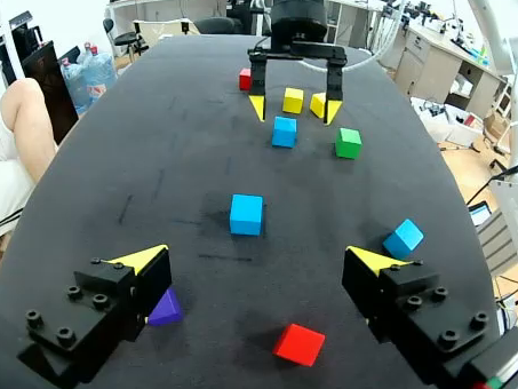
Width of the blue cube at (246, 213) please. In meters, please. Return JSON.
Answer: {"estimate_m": 0.03}
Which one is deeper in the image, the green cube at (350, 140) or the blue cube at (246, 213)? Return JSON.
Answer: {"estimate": "green cube"}
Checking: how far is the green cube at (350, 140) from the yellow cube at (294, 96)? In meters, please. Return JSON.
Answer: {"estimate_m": 0.12}
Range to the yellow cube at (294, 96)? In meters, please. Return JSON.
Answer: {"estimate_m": 0.38}
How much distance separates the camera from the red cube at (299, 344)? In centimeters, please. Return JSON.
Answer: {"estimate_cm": 15}
